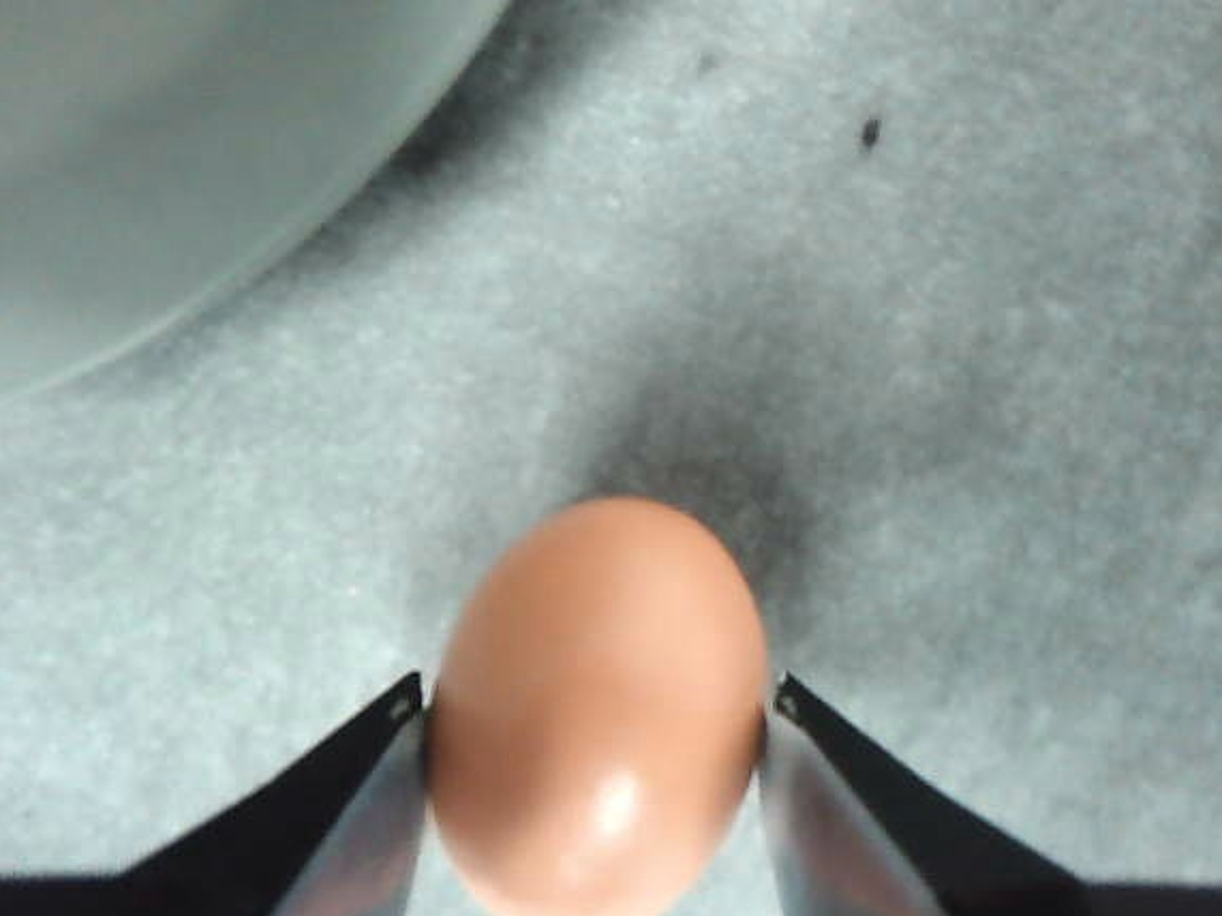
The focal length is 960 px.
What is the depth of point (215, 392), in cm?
15.1
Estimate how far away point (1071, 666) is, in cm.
14.0
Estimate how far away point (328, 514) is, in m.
0.15
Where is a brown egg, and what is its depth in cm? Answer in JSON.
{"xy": [600, 707], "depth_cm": 10.7}
